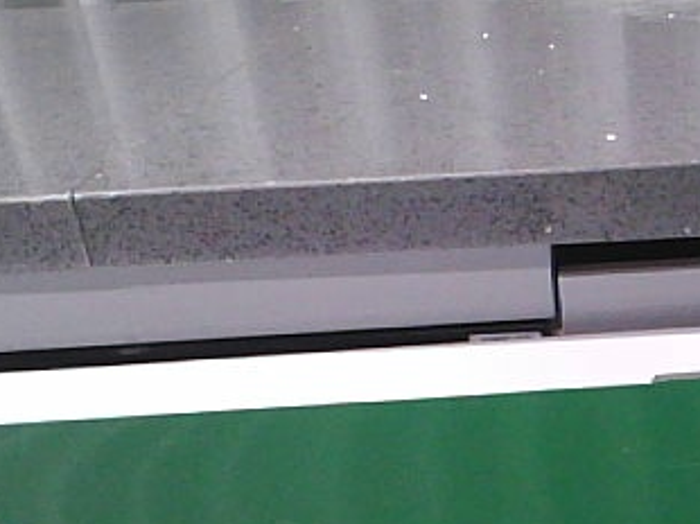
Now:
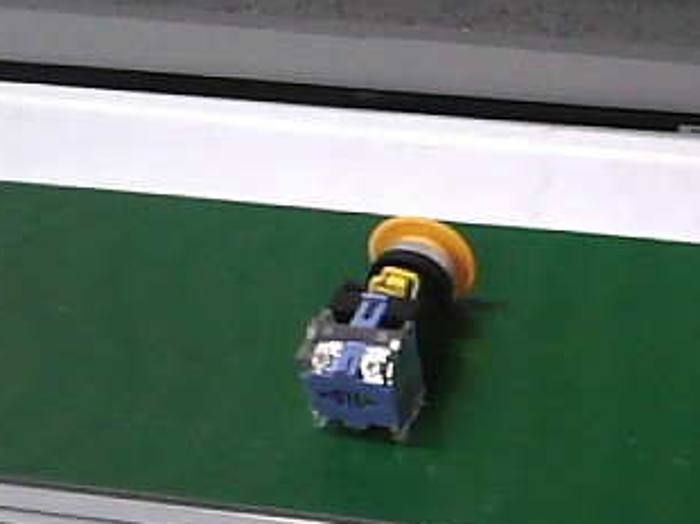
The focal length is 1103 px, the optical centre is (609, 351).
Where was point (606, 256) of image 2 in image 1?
[376, 423]
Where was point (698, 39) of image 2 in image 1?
[471, 239]
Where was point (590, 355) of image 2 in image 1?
[358, 516]
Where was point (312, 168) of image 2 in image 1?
hidden
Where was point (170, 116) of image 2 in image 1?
out of view
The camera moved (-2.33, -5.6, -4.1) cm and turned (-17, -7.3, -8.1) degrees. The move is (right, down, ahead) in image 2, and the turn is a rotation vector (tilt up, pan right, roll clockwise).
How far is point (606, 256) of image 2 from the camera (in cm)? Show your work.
Same point in image 1: (376, 423)
Lens distortion: small
Corrected for the turn = (376, 423) rotated by (17, 7.3, 8.1) degrees = (531, 69)
Disparity in y = 69 - 256 = -187 px
Pixels from centre = 69 - 351 = -282 px
Depth = (focal length * move down - pixels from centre * move ahead) / disparity = (1103 * (-5.6) - (-282) * (-4.1)) / (-187) = (-6176.8 - 1156.2) / (-187) = -7333 / (-187) = 39.2 cm
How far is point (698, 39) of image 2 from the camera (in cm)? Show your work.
Same point in image 1: (471, 239)
Lens distortion: small
Corrected for the turn = (471, 239) rotated by (17, 7.3, 8.1) degrees = (650, -120)
Disparity in y = -120 - 39 = -159 px
Pixels from centre = -120 - 351 = -471 px
Depth = (focal length * move down - pixels from centre * move ahead) / disparity = (1103 * (-5.6) - (-471) * (-4.1)) / (-159) = (-6176.8 - 1931.1) / (-159) = -8107.9 / (-159) = 51.0 cm
